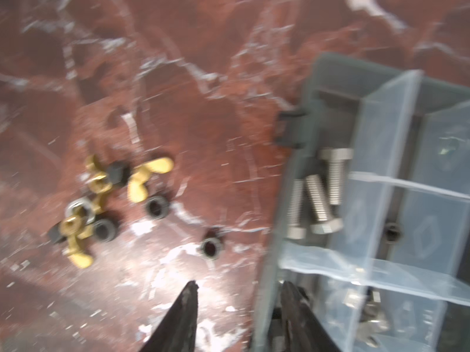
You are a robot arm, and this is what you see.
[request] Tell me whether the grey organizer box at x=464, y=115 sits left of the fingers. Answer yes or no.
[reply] no
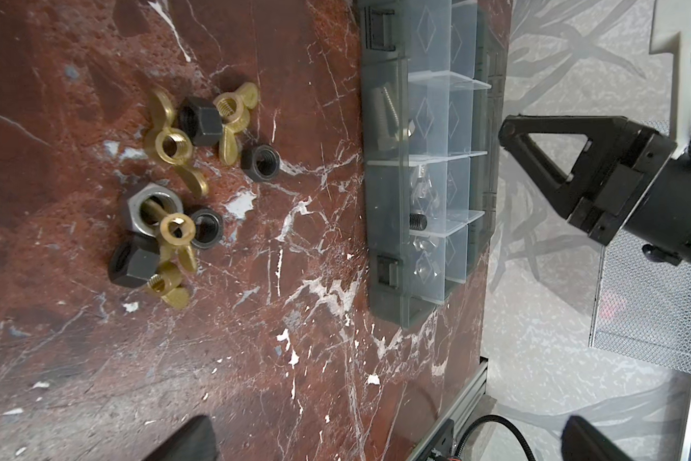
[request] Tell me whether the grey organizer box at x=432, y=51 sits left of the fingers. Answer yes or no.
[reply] no
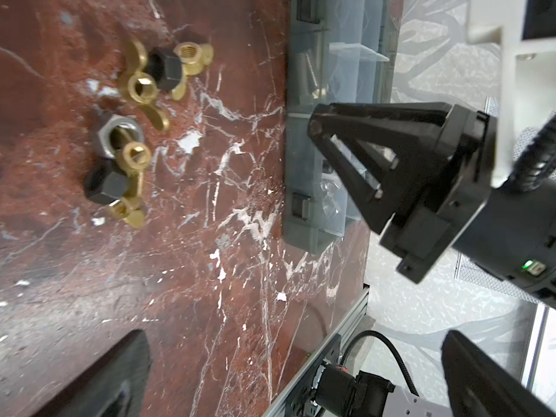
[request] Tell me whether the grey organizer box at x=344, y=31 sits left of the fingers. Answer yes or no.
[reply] no
